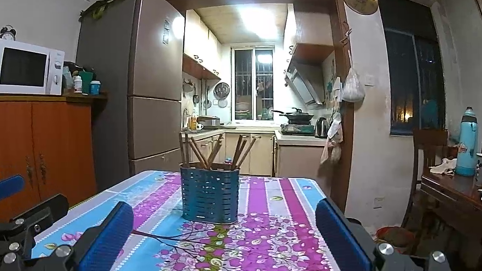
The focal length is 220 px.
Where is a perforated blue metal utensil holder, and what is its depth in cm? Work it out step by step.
Location: (208, 192)
Edge pixels: (182, 194), (238, 194)
Size in pixels = 238 - 182 = 56 px
True size ~ 14.0 cm
Distance from the camera = focal length * true size / size in pixels = 220 * 14.0 / 56 = 55.0 cm
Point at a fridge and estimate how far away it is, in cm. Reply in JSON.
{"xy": [130, 44], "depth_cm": 109.1}
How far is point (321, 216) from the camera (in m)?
0.105
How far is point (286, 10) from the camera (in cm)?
234.7
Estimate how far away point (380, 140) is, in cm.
144.2
